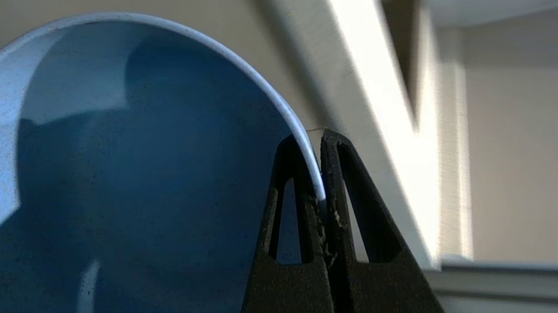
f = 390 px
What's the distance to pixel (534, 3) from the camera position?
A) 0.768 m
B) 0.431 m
A
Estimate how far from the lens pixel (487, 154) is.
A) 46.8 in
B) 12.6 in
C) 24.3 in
C
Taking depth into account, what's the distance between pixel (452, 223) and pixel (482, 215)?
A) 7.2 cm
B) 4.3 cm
B
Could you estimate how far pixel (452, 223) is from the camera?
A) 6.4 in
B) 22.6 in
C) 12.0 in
B
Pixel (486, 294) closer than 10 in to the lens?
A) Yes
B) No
B
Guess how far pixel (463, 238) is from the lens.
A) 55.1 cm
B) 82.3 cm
A
